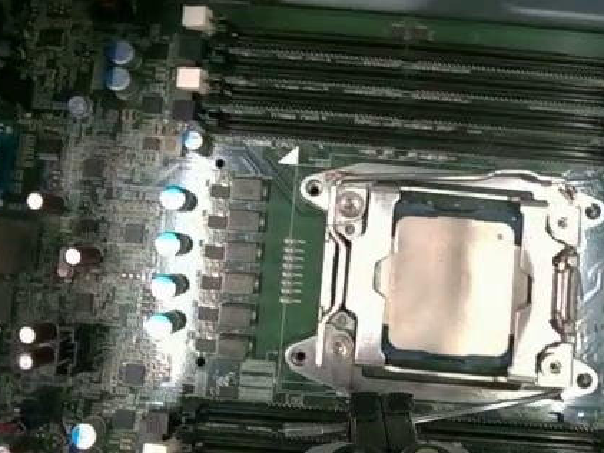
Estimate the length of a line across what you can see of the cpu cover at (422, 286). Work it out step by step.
Actual size ≈ 8.2 cm
Edges: (321, 282), (575, 293)
Apparent size = √((575 - 321)² + (293 - 282)²) = 254 px
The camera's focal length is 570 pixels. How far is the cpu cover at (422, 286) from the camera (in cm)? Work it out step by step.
Distance = focal length × actual size / apparent size = 570 × 8.2 / 254 = 18.4 cm
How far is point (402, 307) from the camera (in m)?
0.18
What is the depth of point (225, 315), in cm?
18.4
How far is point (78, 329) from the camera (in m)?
0.18
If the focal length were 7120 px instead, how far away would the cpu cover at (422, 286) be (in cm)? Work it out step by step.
Distance = focal length × actual size / apparent size = 7120 × 8.2 / 254 = 229.9 cm
